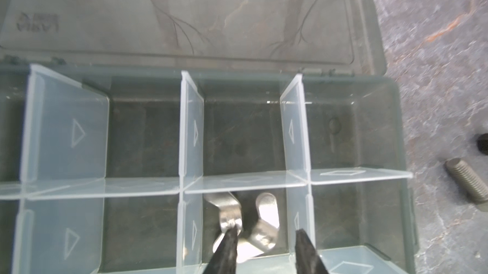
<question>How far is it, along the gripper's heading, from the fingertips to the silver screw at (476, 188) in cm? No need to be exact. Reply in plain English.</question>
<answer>The fingertips would draw even with the silver screw at (476, 188) after a forward move of 7 centimeters.</answer>
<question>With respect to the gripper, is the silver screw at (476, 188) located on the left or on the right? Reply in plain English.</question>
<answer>Relative to the gripper, the silver screw at (476, 188) is on the right.</answer>
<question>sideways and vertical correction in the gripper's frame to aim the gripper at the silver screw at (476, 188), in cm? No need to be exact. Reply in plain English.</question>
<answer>The alignment correction needed for the silver screw at (476, 188) in the gripper's own frame is 21 centimeters right and 4 centimeters down.</answer>
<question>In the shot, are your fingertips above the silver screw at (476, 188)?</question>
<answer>No.</answer>
